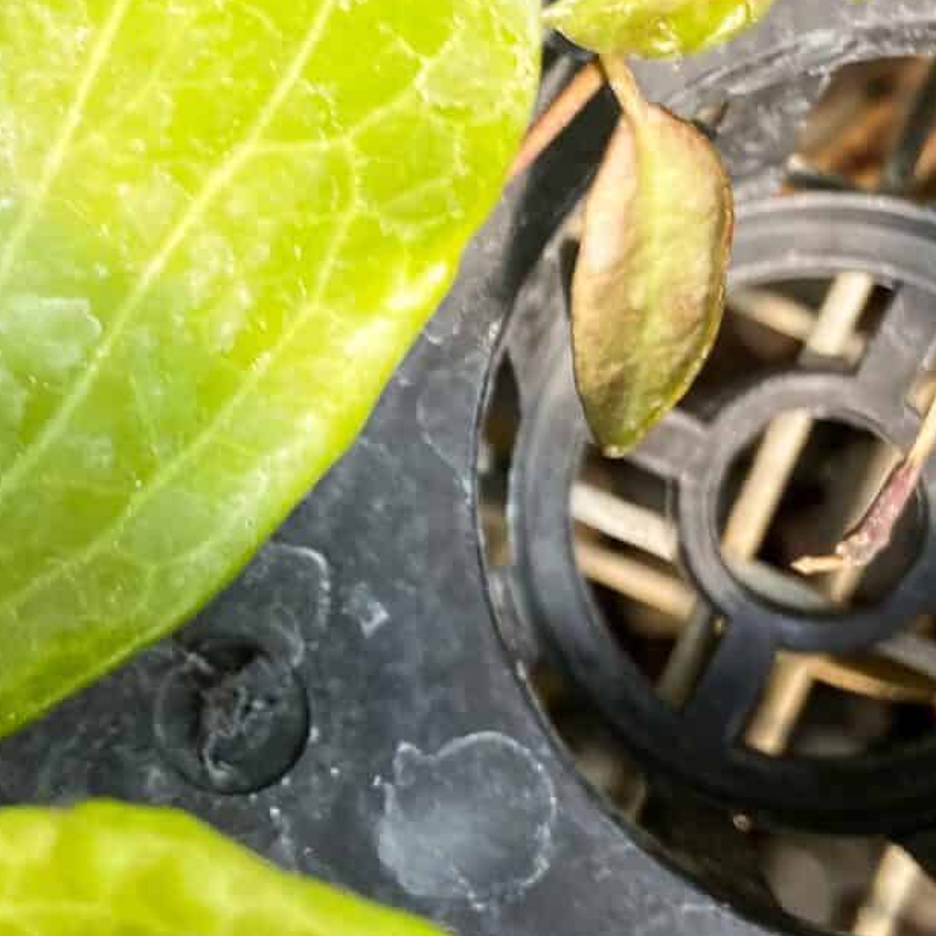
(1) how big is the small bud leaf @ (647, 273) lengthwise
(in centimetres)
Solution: ~2.8cm
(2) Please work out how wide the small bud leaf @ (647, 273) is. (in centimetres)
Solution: ~1.2cm
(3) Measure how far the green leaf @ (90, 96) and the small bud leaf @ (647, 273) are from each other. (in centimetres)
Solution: ~6.4cm
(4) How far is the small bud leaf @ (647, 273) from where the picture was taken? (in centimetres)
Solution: ~22.9cm
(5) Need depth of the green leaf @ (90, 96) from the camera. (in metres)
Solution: ~0.183m
